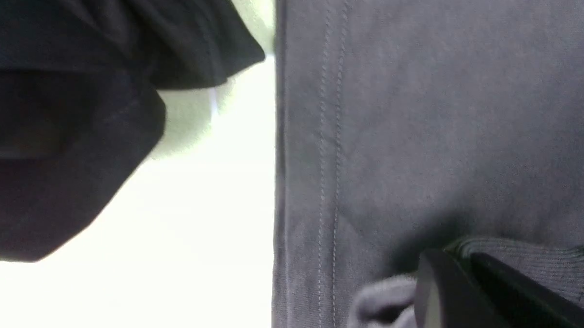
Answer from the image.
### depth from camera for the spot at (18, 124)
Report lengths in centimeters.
approx. 10.0 cm

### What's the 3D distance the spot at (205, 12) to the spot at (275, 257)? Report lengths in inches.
approx. 3.9 in

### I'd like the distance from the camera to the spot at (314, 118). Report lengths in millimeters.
approx. 165 mm

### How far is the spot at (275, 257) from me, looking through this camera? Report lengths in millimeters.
approx. 181 mm

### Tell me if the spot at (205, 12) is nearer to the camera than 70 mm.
no

